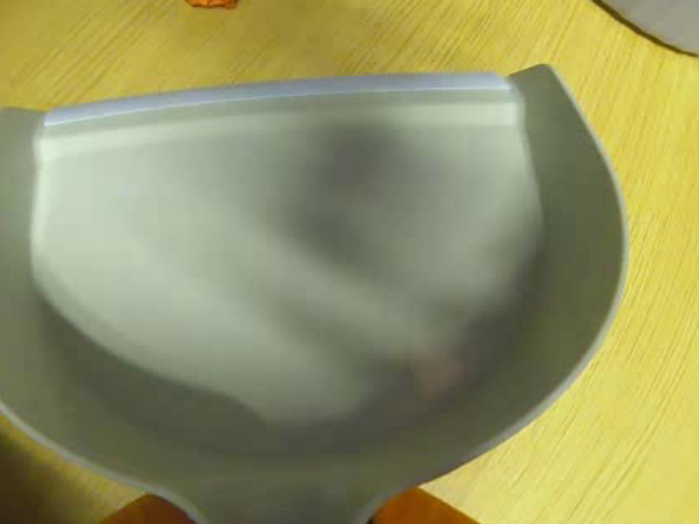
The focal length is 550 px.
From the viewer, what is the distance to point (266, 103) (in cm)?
17.7

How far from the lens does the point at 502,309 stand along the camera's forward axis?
6.72 inches

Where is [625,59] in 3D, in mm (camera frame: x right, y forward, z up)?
(181, 291, 141)

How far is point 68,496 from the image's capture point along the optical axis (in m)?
0.215

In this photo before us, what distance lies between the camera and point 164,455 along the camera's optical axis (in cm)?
13.6

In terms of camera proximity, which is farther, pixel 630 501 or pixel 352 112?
pixel 630 501

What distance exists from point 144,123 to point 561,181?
14.7cm

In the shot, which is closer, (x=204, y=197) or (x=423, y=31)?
(x=204, y=197)

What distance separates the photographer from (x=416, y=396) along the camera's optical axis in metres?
0.161

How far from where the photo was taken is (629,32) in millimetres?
295

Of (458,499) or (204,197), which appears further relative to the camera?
(458,499)

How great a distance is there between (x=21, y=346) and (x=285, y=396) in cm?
8.5

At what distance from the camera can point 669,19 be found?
0.876 feet

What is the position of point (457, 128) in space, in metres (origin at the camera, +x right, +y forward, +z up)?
(0.039, 0.185, 0.053)

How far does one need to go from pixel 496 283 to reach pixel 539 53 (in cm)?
19.3

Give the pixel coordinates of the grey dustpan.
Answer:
(297, 277)

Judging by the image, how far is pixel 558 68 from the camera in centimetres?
28.3

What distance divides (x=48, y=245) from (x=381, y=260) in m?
0.117
